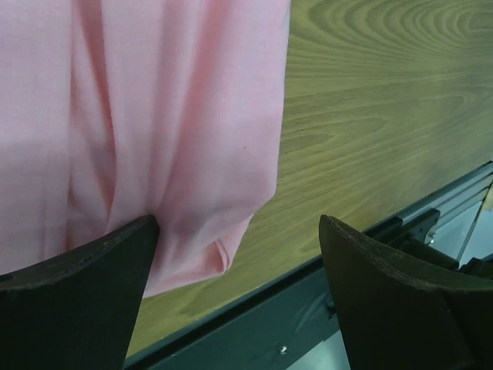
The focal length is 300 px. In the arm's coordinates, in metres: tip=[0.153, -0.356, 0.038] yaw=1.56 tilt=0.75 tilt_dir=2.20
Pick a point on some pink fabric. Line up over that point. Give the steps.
Pink fabric: pixel (141, 107)
Going straight down, the gripper lands at: (220, 209)
Offset right in the picture ≈ -0.031 m
Offset up in the picture ≈ 0.056 m
Picture right, in the arm's axes = (cos(yaw), sin(yaw)) = (cos(1.56), sin(1.56)) = (0.011, 1.000)
Picture up, in the arm's axes = (-sin(yaw), cos(yaw)) = (-1.000, 0.011)
Move = offset right × picture right + offset up × picture up = -0.031 × (0.011, 1.000) + 0.056 × (-1.000, 0.011) = (-0.056, -0.030) m
Goal = tip + move = (0.153, -0.356) + (-0.056, -0.030) = (0.097, -0.386) m
Distance to move = √((-0.056)² + (-0.030)²) = 0.064 m
Lined up to begin with (within 0.02 m)? 0.064 ≥ 0.02, so no
